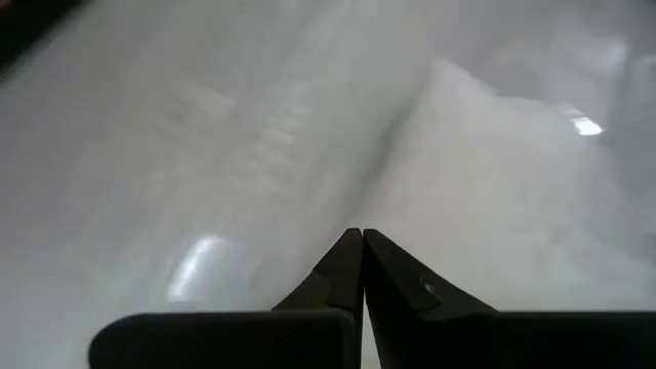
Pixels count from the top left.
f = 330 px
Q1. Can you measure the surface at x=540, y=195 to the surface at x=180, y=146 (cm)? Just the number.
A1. 29.3

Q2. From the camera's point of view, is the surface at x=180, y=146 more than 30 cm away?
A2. no

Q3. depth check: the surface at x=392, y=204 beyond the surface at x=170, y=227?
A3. yes

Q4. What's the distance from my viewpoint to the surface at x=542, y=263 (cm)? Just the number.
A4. 26.6

